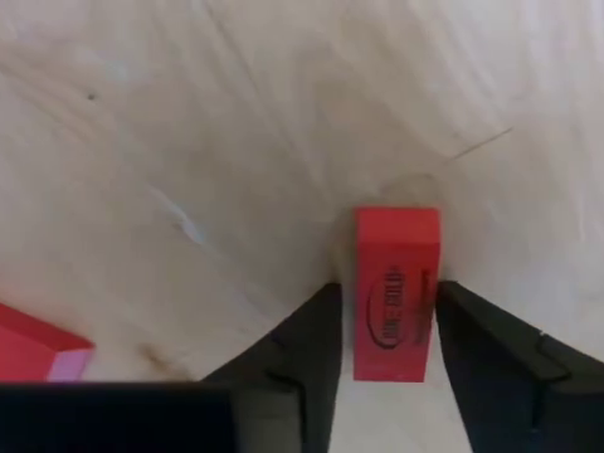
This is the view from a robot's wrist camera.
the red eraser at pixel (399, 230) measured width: 1.8 centimetres
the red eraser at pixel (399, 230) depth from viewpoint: 9.0 centimetres
